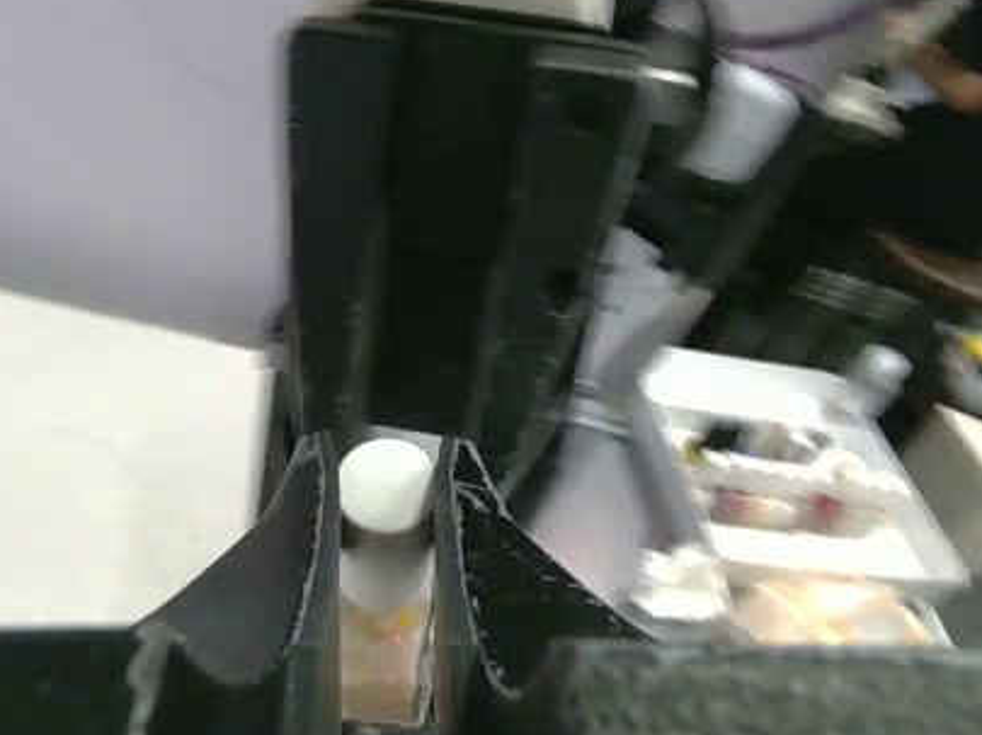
The separation between the fingertips and the white cap at (x=381, y=481) measures 9mm.
